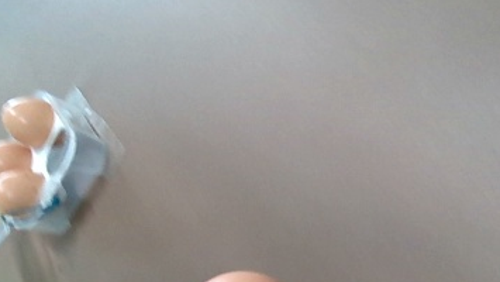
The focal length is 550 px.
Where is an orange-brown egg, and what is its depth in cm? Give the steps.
Position in the image: (17, 186)
Opposite edges: (17, 171), (17, 213)
Size in pixels = 213 - 171 = 42 px
Real size ≈ 3.5 cm
Distance = focal length × real size / size in pixels = 550 × 3.5 / 42 = 45.8 cm
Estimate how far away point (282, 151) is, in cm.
32.2
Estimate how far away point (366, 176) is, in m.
0.281
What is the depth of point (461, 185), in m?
0.247
